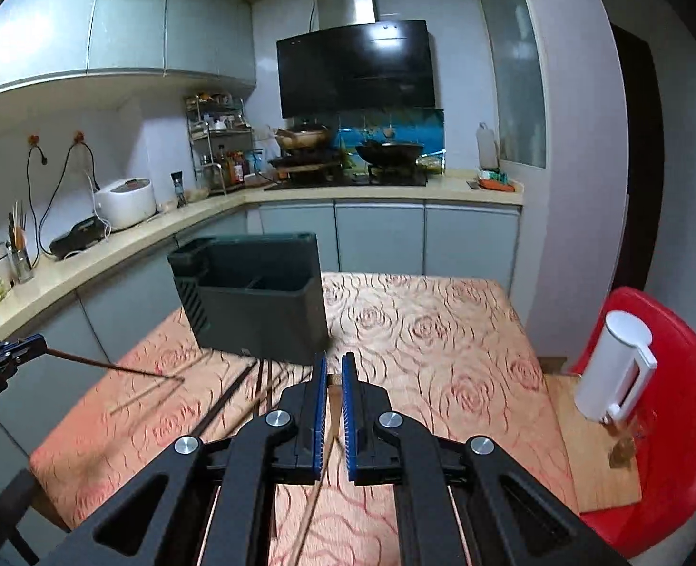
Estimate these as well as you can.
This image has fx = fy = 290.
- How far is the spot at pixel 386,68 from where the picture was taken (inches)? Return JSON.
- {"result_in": 47.0}
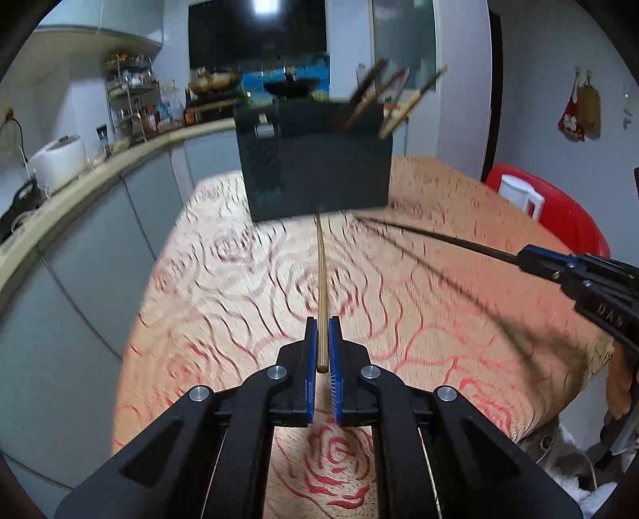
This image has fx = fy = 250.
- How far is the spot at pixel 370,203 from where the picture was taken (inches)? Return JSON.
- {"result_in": 14.0}
